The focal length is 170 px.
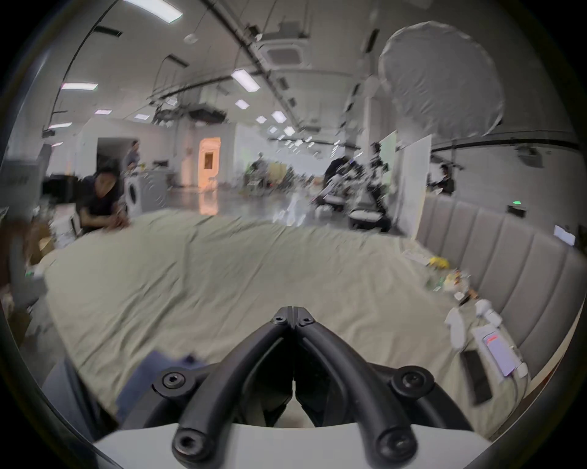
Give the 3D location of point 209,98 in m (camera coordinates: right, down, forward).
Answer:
(-3.455, -5.598, 5.084)

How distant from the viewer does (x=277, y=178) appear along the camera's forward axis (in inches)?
265.62

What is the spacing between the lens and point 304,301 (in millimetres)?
424

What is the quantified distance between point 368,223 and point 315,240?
6.586 feet

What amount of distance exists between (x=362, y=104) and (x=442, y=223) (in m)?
7.072

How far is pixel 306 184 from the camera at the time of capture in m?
6.733

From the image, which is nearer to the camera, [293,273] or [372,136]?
[293,273]

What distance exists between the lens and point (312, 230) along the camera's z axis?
101.1 centimetres

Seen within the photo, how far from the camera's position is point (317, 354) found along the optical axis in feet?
0.216

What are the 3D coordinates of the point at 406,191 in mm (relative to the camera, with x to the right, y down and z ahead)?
(2155, -831, 2795)

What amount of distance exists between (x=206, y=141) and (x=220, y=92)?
2284 millimetres

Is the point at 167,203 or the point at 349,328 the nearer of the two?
the point at 349,328

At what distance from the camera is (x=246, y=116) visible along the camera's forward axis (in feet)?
20.904

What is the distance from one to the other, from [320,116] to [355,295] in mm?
8032

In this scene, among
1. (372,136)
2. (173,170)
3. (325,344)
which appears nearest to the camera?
(325,344)

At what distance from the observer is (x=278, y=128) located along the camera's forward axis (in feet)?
22.045

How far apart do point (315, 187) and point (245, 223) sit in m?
6.082

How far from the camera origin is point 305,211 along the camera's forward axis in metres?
4.033

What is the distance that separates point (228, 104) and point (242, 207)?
5619mm

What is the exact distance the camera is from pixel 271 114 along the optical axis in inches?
251.10

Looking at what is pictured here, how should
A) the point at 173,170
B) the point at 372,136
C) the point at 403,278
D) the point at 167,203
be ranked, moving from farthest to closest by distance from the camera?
the point at 173,170
the point at 372,136
the point at 167,203
the point at 403,278

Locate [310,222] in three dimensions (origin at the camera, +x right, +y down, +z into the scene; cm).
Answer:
(30.5, -22.5, 320.8)

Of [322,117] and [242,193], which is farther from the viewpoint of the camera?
[322,117]
